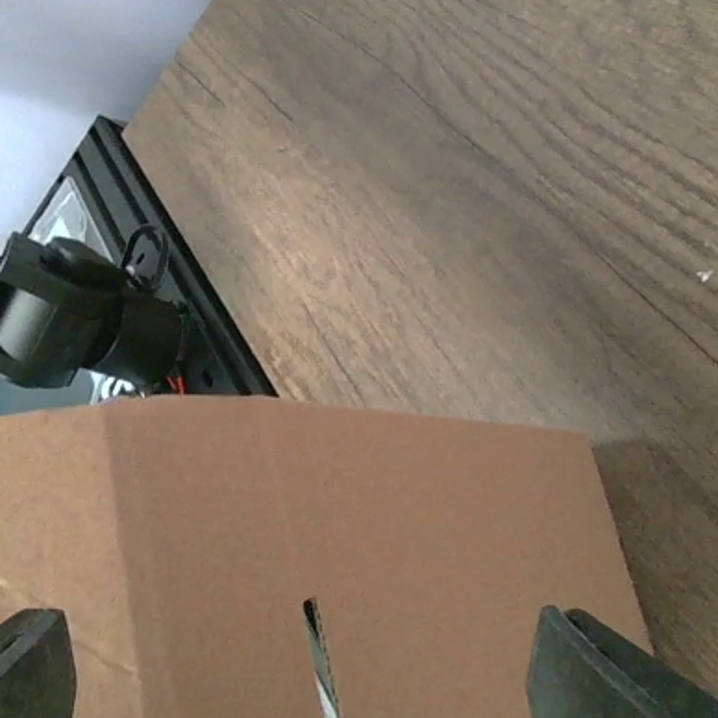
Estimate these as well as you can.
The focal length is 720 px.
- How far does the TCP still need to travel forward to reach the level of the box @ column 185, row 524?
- 0.027m
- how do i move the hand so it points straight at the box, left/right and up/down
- 0.019m left and 0.001m up
